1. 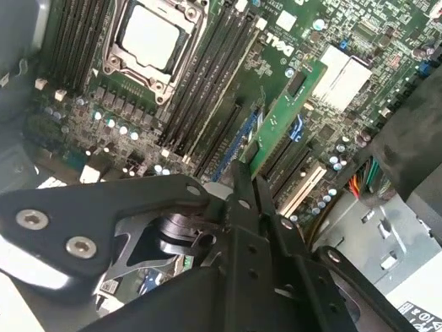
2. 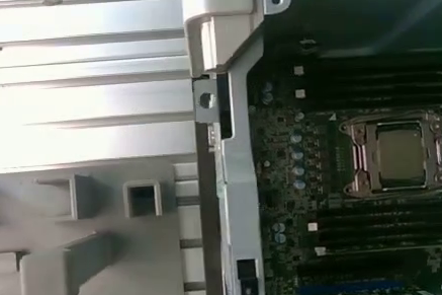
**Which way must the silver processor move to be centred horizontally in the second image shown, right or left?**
left

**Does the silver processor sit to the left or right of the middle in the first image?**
left

